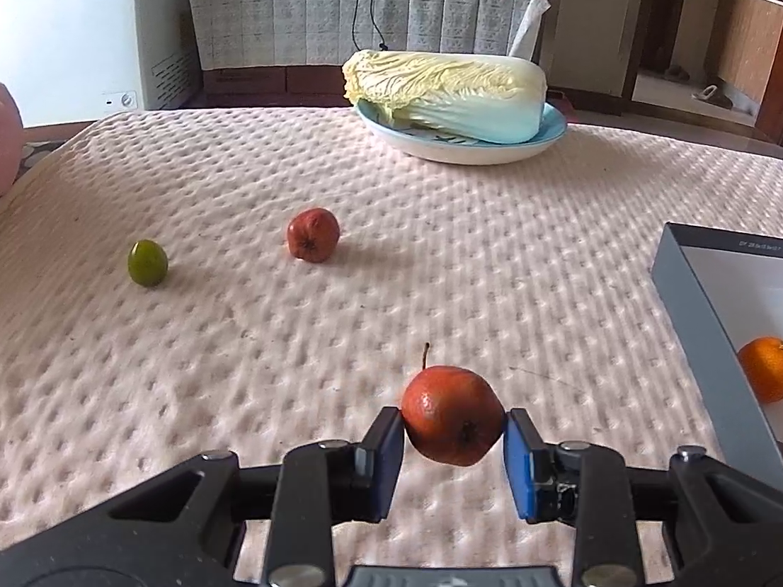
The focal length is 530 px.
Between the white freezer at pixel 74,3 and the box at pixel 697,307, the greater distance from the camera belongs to the white freezer.
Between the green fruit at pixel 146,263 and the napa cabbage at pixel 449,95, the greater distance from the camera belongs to the napa cabbage.
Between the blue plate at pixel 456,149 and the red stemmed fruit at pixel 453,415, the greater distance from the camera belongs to the blue plate.
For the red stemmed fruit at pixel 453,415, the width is 3.0 centimetres.
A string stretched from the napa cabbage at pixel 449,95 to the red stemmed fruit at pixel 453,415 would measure 37.7 centimetres.
